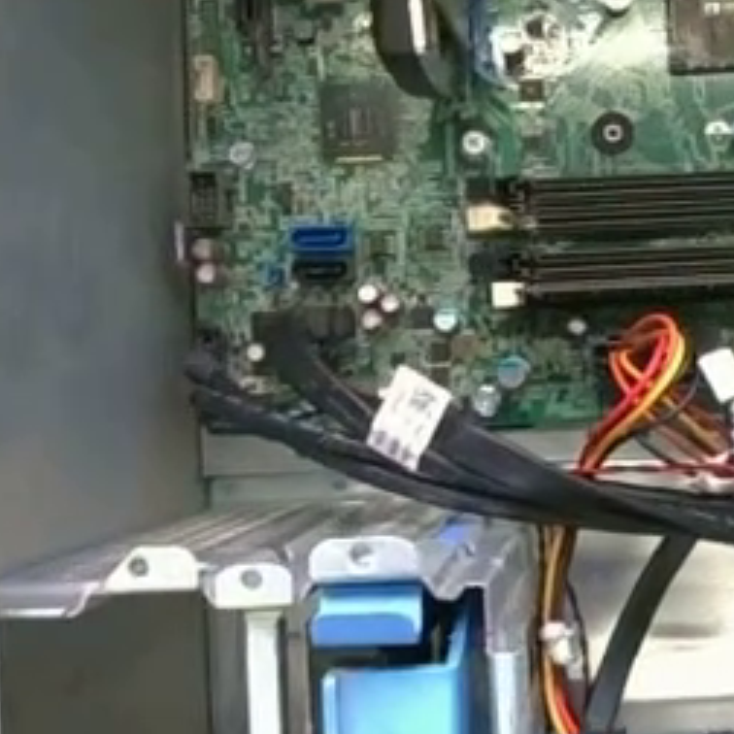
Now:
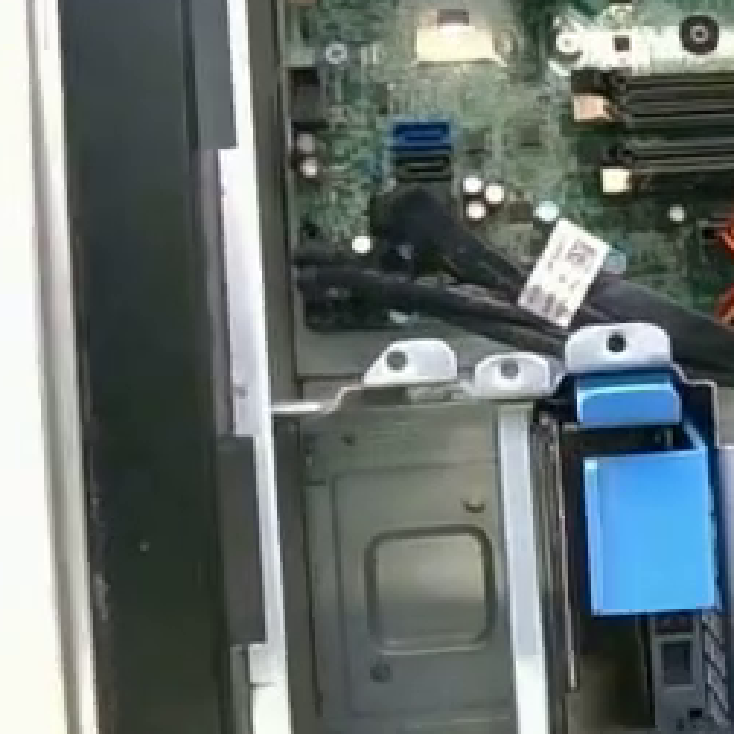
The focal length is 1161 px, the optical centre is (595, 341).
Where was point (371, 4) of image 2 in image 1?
[277, 102]
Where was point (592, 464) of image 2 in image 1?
[331, 680]
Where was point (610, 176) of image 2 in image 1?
[501, 290]
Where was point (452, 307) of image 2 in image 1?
[308, 441]
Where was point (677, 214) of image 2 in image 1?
[577, 326]
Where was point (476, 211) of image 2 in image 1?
[371, 319]
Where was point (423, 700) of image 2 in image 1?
out of view
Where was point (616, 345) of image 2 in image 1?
[360, 556]
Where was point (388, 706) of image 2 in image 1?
out of view
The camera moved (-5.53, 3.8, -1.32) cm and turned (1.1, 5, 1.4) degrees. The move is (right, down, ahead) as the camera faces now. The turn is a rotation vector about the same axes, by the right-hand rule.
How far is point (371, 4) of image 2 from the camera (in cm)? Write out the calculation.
Same point in image 1: (277, 102)
Lens distortion: small
With the camera's turn undone = (277, 102) rotated by (-1.1, -5, -1.4) degrees = (161, 128)
Disparity in x = 161 - 371 = -210 px
Pixels from centre = 161 - 595 = -434 px
Depth = (focal length * move right - pixels from centre * move ahead) / disparity = (1161 * (-5.53) - (-434) * (-1.32)) / (-210) = (-6420.33 - 572.88) / (-210) = -6993.21 / (-210) = 33.3 cm
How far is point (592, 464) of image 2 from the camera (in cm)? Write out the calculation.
Same point in image 1: (331, 680)
Lens distortion: small
With the camera's turn undone = (331, 680) rotated by (-1.1, -5, -1.4) degrees = (229, 721)
Disparity in x = 229 - 592 = -363 px
Pixels from centre = 229 - 595 = -366 px
Depth = (focal length * move right - pixels from centre * move ahead) / disparity = (1161 * (-5.53) - (-366) * (-1.32)) / (-363) = (-6420.33 - 483.12) / (-363) = -6903.45 / (-363) = 19.0 cm
